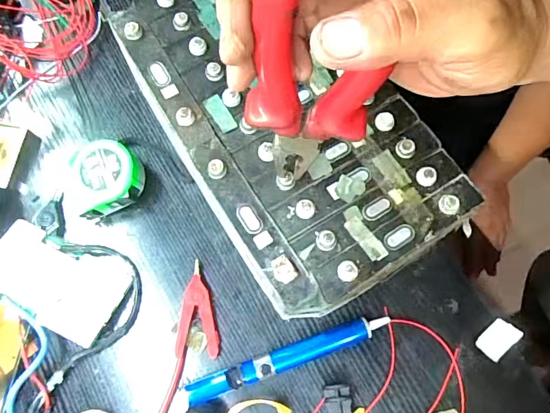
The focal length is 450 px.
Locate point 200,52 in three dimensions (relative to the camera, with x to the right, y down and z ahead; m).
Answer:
(-0.064, -0.132, 0.388)

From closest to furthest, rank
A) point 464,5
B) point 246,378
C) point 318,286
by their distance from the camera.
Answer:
1. point 464,5
2. point 318,286
3. point 246,378

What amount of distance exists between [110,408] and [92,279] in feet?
0.378

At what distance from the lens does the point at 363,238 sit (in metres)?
0.342

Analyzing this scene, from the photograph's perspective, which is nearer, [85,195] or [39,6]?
[85,195]

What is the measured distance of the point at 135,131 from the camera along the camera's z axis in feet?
1.557

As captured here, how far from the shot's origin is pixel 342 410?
38.2cm

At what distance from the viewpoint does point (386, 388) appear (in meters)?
0.405

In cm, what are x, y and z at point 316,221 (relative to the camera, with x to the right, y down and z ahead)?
(3.2, 1.2, 34.7)

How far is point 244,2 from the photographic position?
0.205 meters

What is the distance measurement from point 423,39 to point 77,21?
445mm

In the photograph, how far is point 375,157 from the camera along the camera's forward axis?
1.191 ft

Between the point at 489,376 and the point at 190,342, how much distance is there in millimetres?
273

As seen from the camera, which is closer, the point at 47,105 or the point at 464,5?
the point at 464,5

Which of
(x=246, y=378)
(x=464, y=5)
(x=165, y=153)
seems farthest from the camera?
(x=165, y=153)

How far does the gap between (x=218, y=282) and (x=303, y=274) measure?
12.4cm

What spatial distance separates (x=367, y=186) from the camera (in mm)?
356

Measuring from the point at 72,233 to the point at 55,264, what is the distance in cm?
4.3

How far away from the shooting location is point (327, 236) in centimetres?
33.7

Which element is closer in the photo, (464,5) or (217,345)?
(464,5)

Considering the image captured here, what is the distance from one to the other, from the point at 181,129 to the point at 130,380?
9.02 inches

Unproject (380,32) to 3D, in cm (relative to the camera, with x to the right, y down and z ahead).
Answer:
(4.0, -6.6, 17.3)

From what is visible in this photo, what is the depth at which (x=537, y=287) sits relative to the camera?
2.617ft
